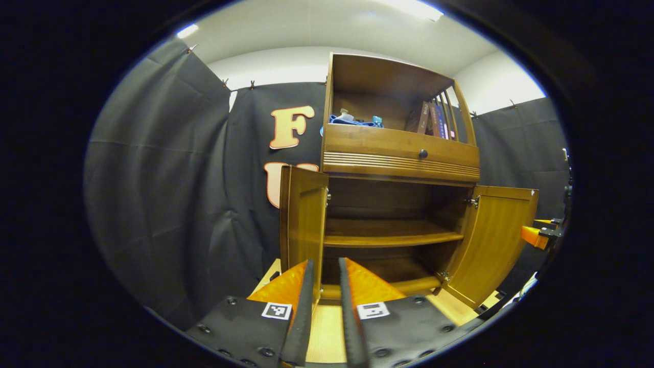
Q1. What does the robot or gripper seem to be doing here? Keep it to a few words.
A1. Possibly opening or closing cabinet doors.

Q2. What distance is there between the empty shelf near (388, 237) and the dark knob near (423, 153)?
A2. ~31.6 cm.

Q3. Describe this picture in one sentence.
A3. A fisheye view from a gripper with orange and black fingers shows a wooden cabinet with its lower doors open, books and a blue item on its upper shelf, and dark curtains around it.

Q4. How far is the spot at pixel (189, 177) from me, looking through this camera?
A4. ~59.9 cm.

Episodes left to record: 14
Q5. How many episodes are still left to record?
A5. There are 14 episodes left to record.

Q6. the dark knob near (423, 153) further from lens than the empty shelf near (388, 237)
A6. Nope.

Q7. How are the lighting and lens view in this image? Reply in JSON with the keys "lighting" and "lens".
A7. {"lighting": "indoor, from bright ceiling lights", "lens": "fisheye, with black corners"}

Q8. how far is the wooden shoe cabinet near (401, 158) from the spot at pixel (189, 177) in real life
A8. ~90.4 cm.

